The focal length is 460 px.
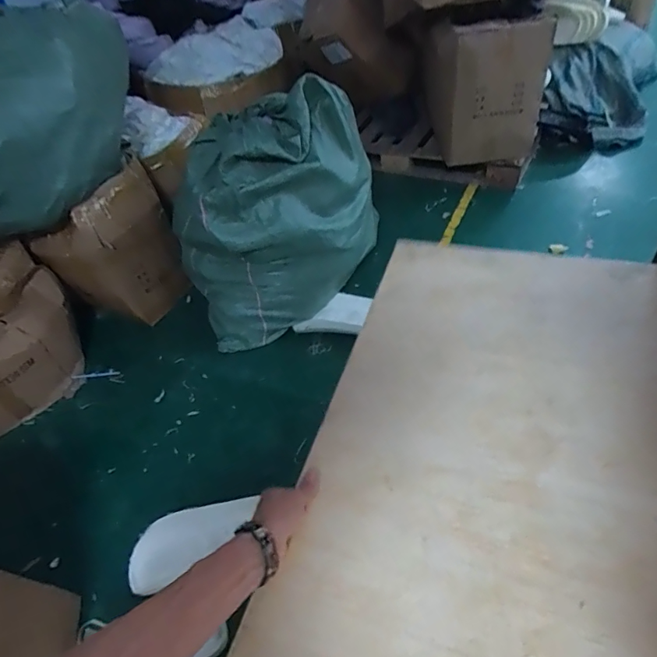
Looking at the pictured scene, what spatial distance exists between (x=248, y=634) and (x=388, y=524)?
0.192m

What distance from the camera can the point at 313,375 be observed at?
159.1 centimetres

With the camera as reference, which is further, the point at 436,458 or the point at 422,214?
the point at 422,214

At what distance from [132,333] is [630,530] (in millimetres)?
1749

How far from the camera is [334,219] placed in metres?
1.537

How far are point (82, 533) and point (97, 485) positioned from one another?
0.145m

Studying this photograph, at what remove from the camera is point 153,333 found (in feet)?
5.912

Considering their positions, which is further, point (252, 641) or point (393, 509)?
point (393, 509)

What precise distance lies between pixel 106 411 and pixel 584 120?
2.659 metres

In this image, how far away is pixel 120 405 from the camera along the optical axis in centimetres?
159.8

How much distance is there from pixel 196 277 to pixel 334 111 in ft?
2.490

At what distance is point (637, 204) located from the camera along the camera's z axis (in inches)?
80.04

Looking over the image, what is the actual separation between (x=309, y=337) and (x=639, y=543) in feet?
4.066

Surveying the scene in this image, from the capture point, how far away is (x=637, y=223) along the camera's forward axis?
1921 mm

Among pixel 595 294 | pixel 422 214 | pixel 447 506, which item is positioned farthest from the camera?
pixel 422 214

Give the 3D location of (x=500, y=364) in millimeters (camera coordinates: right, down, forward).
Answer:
(270, 56, 714)

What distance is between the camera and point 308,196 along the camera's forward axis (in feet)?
4.739

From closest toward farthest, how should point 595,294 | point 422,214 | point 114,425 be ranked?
point 595,294 → point 114,425 → point 422,214

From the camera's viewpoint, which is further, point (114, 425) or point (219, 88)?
point (219, 88)

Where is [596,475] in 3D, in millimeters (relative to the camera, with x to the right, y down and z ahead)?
(339, 186, 576)

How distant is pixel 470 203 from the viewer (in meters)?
2.125

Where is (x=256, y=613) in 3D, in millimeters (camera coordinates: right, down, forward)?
(-76, 304, 486)

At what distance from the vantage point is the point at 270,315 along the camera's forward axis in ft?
5.297
